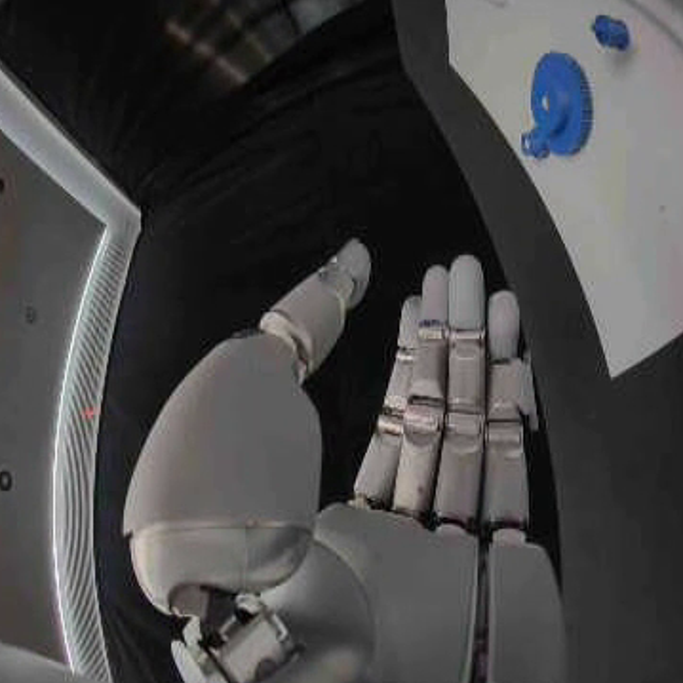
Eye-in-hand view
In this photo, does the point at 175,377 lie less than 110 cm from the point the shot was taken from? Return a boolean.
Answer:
True
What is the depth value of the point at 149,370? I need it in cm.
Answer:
91.7 cm
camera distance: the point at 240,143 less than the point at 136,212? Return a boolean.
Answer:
True
